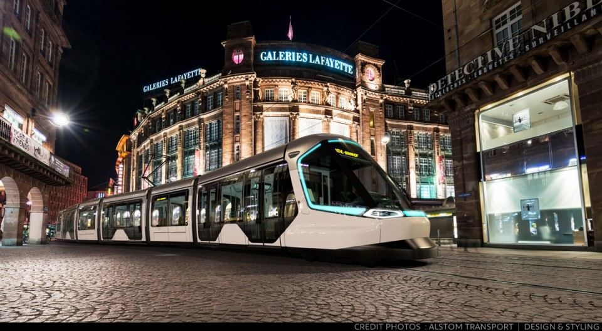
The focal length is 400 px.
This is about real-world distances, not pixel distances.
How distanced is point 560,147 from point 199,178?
12563mm

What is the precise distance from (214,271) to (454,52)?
15.5 meters

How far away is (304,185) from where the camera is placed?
910cm

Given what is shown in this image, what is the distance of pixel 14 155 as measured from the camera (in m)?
19.0

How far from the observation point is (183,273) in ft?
23.6

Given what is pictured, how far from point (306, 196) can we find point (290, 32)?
42.6 m

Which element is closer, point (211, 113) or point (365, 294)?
point (365, 294)

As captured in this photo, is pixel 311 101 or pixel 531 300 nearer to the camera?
pixel 531 300

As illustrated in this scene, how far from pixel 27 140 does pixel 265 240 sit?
1692cm

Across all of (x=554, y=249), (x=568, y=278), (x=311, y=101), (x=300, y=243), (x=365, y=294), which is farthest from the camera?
(x=311, y=101)

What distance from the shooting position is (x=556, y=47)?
12.8 m

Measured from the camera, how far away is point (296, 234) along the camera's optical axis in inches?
362

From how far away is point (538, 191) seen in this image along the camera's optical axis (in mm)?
14148

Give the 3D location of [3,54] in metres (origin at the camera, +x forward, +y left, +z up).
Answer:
(21.42, 15.80, 5.91)

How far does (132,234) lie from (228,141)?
2415cm

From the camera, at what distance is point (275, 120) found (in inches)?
1709

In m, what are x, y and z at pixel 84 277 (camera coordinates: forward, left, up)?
(6.75, 3.62, -1.87)

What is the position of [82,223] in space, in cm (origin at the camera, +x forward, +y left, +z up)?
(2458, 1331, -353)

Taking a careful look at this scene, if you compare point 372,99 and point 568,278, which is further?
point 372,99

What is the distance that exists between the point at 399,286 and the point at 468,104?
44.4 ft

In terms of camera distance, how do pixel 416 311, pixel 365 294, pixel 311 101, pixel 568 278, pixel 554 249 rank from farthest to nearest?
pixel 311 101, pixel 554 249, pixel 568 278, pixel 365 294, pixel 416 311

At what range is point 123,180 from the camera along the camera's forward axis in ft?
240

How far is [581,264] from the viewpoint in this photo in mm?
8258
